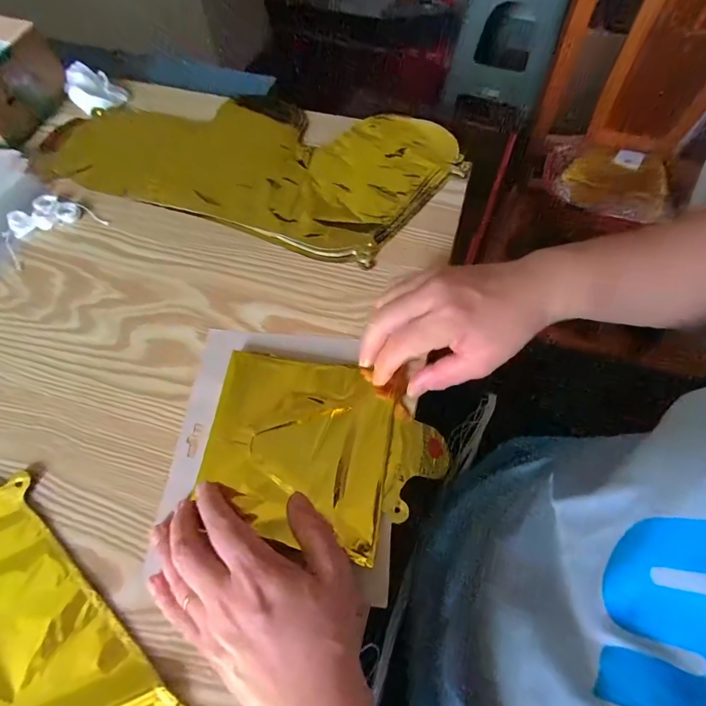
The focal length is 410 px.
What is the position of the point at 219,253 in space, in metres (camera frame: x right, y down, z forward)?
(-0.130, -0.097, 0.397)

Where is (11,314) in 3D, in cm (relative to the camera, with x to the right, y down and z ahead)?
(-31.1, -3.5, 37.2)

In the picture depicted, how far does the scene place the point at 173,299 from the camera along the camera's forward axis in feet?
1.226

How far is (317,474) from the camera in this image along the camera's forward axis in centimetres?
29.6

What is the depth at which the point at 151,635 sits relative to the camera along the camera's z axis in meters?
0.260

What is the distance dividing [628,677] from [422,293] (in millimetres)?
210

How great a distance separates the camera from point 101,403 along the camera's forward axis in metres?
0.332

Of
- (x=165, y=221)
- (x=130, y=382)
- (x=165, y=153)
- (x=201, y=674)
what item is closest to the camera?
(x=201, y=674)

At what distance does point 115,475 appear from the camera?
1.006 ft

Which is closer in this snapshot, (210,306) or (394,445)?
(394,445)

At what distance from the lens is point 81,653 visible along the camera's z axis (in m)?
0.253

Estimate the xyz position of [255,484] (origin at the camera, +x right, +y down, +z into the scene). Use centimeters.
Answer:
(-7.0, 9.4, 29.3)

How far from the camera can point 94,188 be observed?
443 mm

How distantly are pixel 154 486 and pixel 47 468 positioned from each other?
85mm

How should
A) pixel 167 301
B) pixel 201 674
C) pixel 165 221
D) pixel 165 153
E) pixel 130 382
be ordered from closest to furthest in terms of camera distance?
pixel 201 674 → pixel 130 382 → pixel 167 301 → pixel 165 221 → pixel 165 153

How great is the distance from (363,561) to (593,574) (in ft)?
0.443

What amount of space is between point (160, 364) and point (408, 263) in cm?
23.7

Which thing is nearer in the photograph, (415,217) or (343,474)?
(343,474)

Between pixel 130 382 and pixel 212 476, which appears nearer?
pixel 212 476

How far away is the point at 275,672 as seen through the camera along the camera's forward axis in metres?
0.213

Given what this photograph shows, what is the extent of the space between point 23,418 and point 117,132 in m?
0.336

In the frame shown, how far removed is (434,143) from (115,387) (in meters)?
0.411

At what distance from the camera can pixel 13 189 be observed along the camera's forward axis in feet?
1.401
